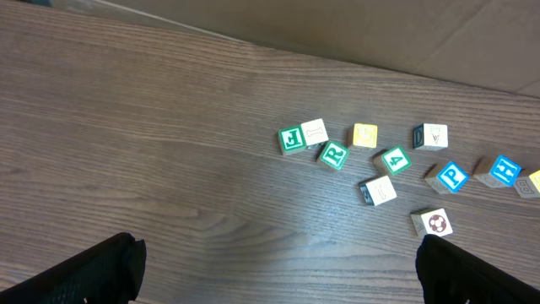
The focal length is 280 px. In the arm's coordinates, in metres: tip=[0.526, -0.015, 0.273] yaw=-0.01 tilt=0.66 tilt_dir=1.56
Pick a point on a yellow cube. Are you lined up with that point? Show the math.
Yellow cube: at (363, 132)
Spot straight below the gripper: (267, 220)
Error right in the image ≈ 0.123 m
Error up in the image ≈ 0.114 m
Image right, in the arm's axes = (cos(yaw), sin(yaw)) = (cos(-0.01), sin(-0.01)) = (1.000, -0.010)
Image up, in the arm's axes = (-sin(yaw), cos(yaw)) = (0.010, 1.000)
Move = error right · image right + error up · image up = 0.123 · (1.000, -0.010) + 0.114 · (0.010, 1.000) = (0.124, 0.113) m
Target = tip + move = (0.526, -0.015) + (0.124, 0.113) = (0.650, 0.098) m
Length of the move = √(0.124² + 0.113²) = 0.168 m
Lined up (within 0.02 m)? 0.168 ≥ 0.02, so no
